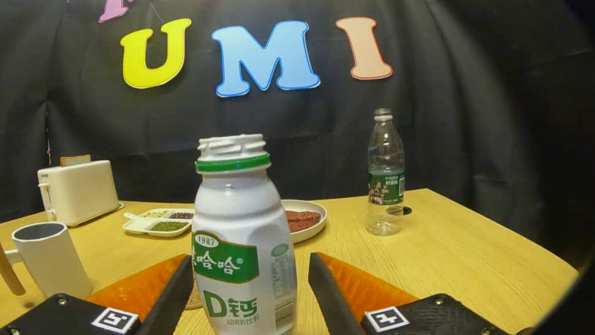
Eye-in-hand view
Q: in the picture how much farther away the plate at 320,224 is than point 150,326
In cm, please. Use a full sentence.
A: With point 150,326 set to zero depth, the plate at 320,224 sits at 37.0 cm.
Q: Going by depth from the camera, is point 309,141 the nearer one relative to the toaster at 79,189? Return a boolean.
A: false
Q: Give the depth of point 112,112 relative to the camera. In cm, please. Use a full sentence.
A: The camera depth at point 112,112 is 88.0 cm.
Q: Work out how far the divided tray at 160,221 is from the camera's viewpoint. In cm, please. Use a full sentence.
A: The distance from the camera to the divided tray at 160,221 is 54.6 cm.
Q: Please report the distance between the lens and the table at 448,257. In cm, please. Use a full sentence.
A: The estimated depth of the table at 448,257 from the camera is 28.6 cm.
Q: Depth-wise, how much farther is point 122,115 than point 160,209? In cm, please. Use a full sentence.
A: The depth gap between point 160,209 and the farther point 122,115 is 23.2 cm.
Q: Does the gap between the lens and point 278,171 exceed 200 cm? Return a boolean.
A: false
